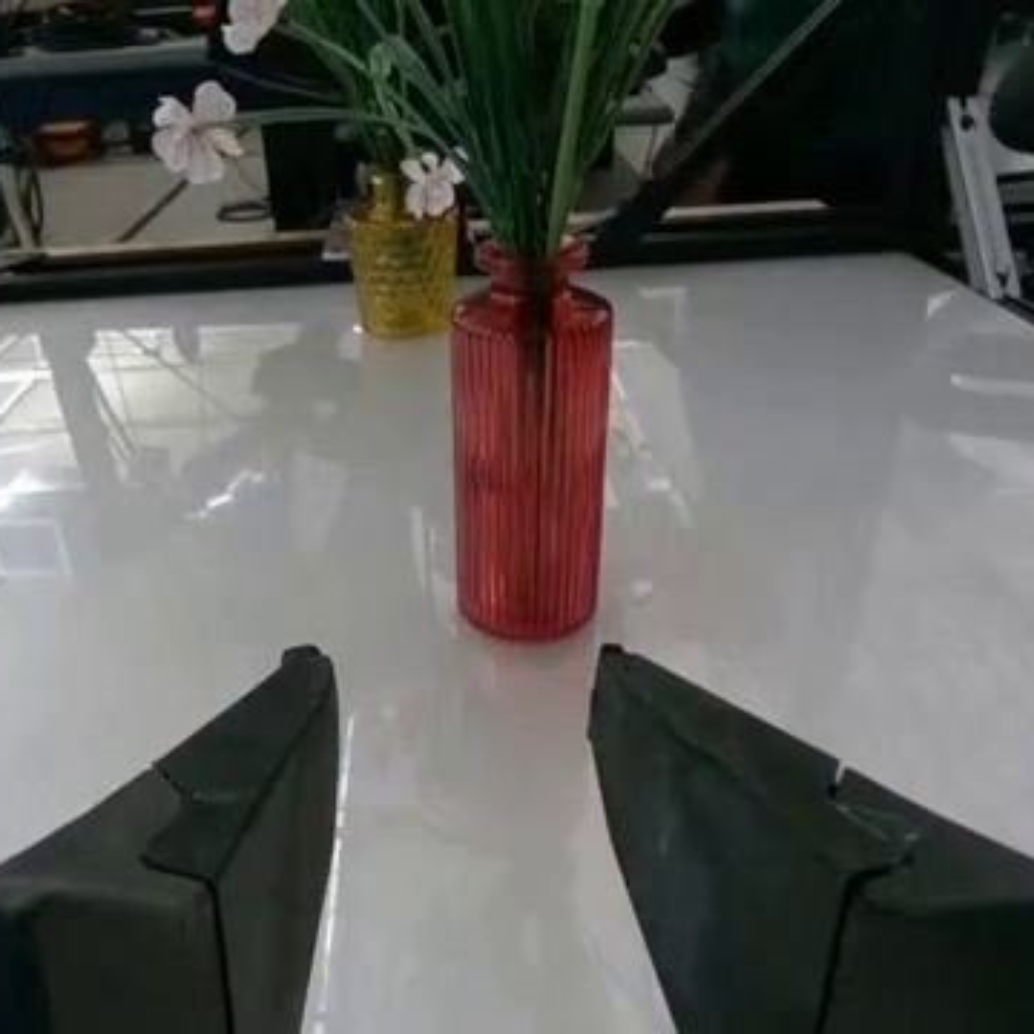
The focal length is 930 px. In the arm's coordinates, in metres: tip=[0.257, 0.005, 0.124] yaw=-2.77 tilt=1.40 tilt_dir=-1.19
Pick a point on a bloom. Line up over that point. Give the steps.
Bloom: pixel (193, 139)
Spot straight below the gripper: below the image
Gap right in the image ≈ -0.079 m
Gap up in the image ≈ 0.277 m
Image right, in the arm's axes = (cos(yaw), sin(yaw)) = (cos(-2.77), sin(-2.77)) = (-0.932, -0.363)
Image up, in the arm's axes = (-sin(yaw), cos(yaw)) = (0.363, -0.932)
Move = gap right · image right + gap up · image up = -0.079 · (-0.932, -0.363) + 0.277 · (0.363, -0.932) = (0.174, -0.229) m
Target = tip + move = (0.257, 0.005) + (0.174, -0.229) = (0.431, -0.224) m
Distance to move = √(0.174² + (-0.229)²) = 0.288 m
Lined up already (within 0.02 m)? 0.288 ≥ 0.02, so no
